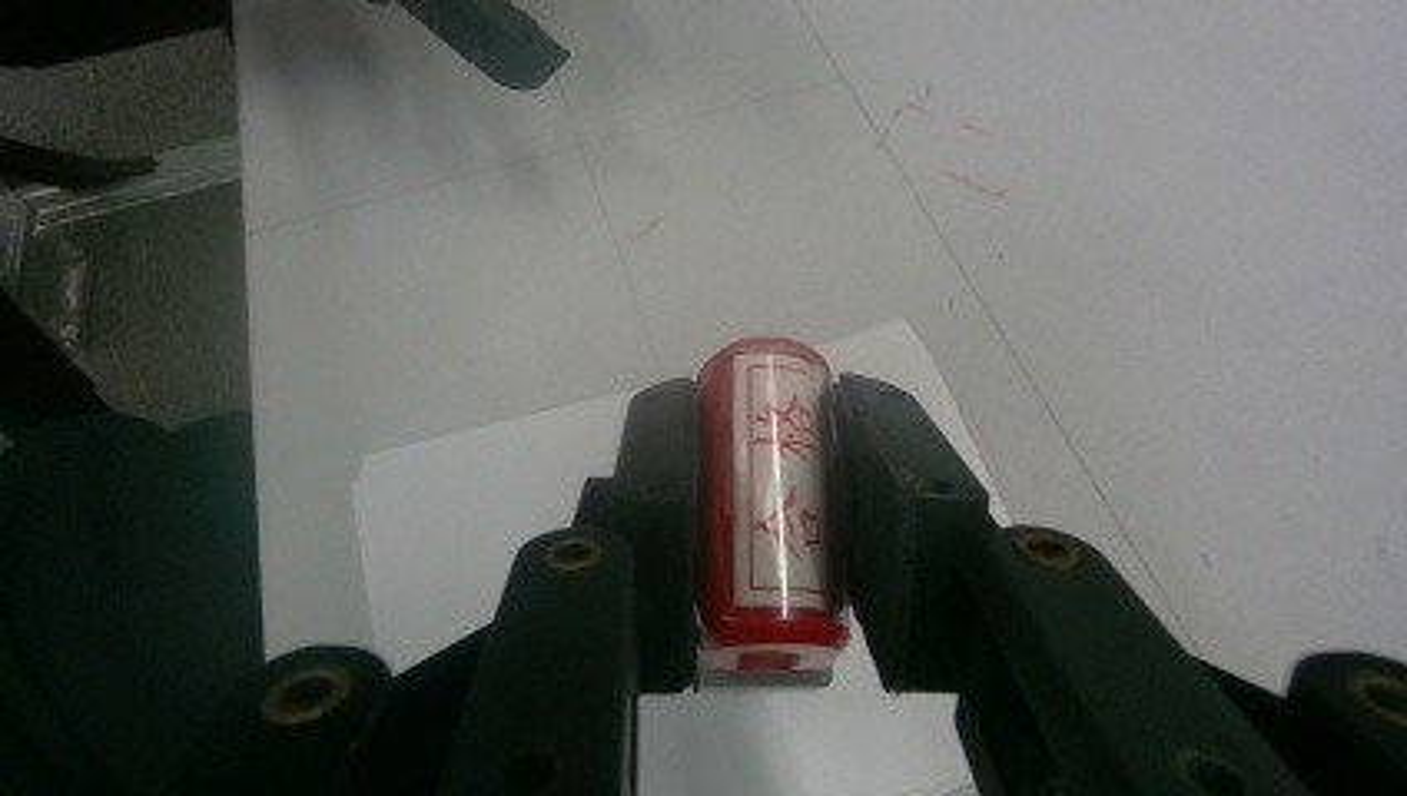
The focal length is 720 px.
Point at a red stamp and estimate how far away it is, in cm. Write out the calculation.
Location: (764, 482)
Edge pixels: (773, 339), (773, 678)
Size in pixels = 678 - 339 = 339 px
True size ~ 4.6 cm
Distance = focal length * true size / size in pixels = 720 * 4.6 / 339 = 9.8 cm
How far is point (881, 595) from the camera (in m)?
0.081
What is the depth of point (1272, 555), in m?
0.167
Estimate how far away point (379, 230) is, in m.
0.218
